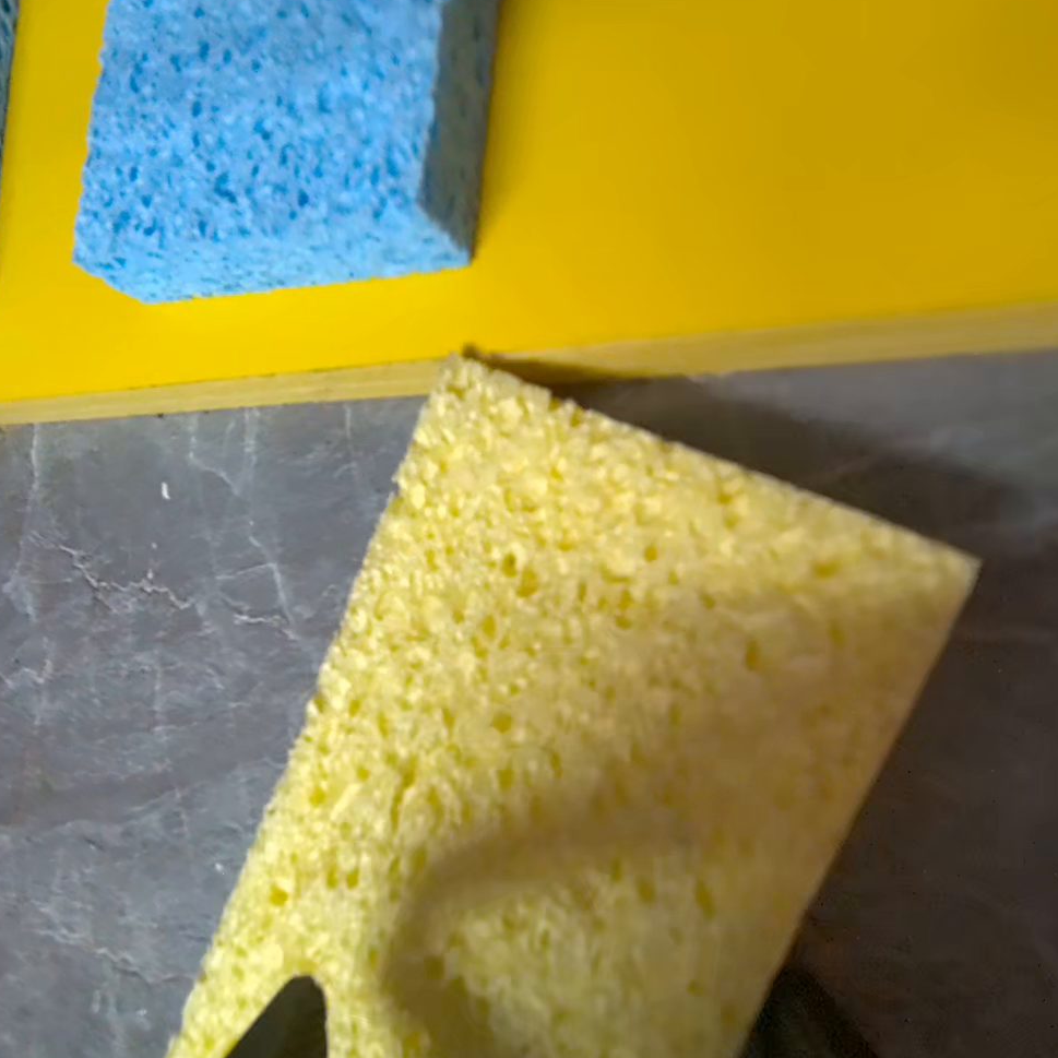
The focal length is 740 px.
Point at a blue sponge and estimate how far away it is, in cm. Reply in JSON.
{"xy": [287, 132], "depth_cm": 11.2}
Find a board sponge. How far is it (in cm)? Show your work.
Pixel: (637, 651)
Opposite edges: (284, 771), (778, 968)
Size in pixels = √((778 − 284)² + (968 − 771)²) = 532 px
Real size ≈ 7.0 cm
Depth = focal length × real size / size in pixels = 740 × 7.0 / 532 = 9.7 cm
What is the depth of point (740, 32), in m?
0.099
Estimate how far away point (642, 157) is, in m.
0.103
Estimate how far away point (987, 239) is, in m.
0.084
